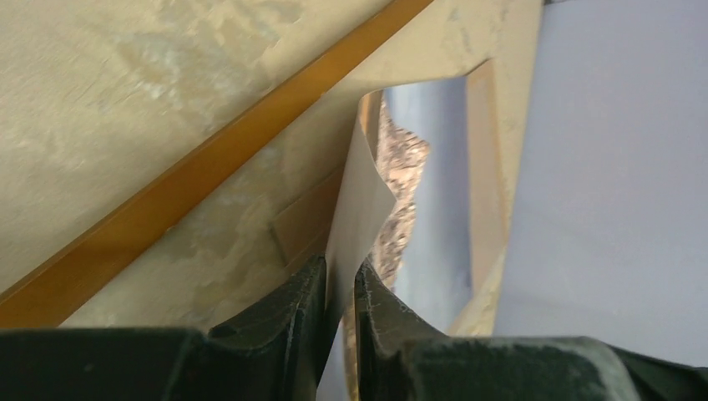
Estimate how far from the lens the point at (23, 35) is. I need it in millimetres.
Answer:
roughly 132 millimetres
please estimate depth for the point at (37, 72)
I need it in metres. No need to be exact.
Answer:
roughly 0.14 metres
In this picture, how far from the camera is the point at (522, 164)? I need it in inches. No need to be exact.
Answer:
roughly 28 inches
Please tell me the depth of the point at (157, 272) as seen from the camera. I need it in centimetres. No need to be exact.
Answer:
roughly 18 centimetres
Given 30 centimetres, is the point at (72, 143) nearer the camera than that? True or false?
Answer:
true
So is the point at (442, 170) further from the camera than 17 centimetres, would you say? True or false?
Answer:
true
